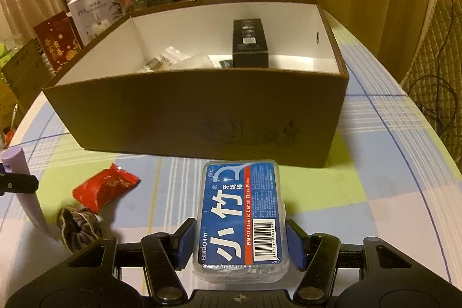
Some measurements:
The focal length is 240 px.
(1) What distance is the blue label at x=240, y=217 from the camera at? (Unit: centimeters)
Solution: 13.1 centimeters
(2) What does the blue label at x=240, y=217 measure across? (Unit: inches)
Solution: 1.7 inches
